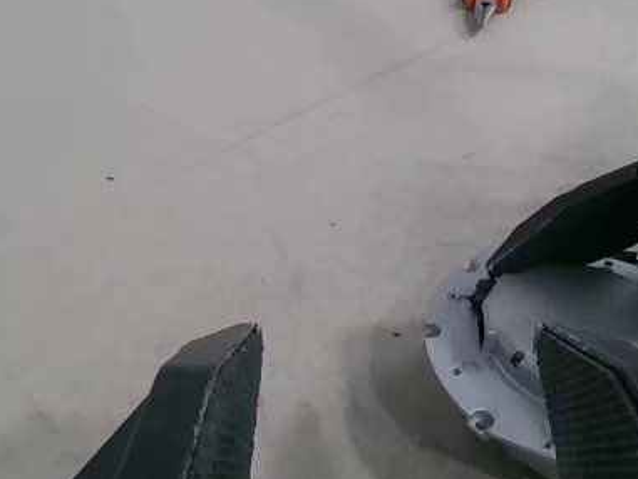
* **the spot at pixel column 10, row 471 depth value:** 0.201 meters
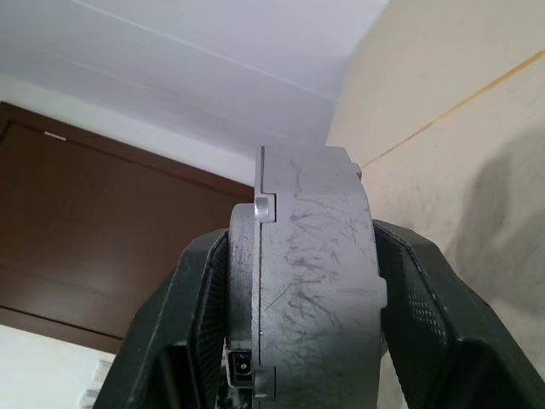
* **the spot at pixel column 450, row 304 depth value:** 0.061 meters
